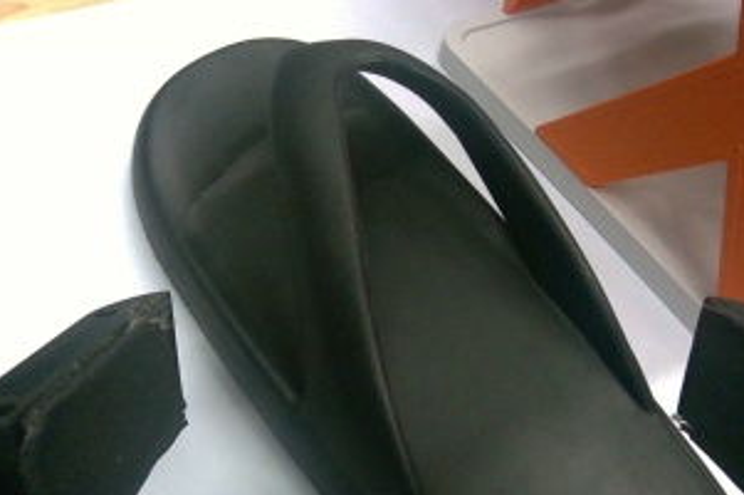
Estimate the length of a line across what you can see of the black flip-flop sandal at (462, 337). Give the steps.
True span ≈ 10.7 cm
Edge pixels: (291, 449), (581, 261)
Span in the image = √((581 − 291)² + (449 − 261)²) = 346 px
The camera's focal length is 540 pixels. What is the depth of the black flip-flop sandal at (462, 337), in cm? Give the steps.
Distance from the camera = focal length × true span ÷ span in the image = 540 × 10.7 ÷ 346 = 16.7 cm
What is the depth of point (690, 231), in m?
0.221
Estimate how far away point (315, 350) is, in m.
0.142
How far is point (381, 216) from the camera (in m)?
0.195
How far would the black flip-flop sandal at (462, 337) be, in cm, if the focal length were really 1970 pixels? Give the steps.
Distance from the camera = focal length × true span ÷ span in the image = 1970 × 10.7 ÷ 346 = 60.9 cm
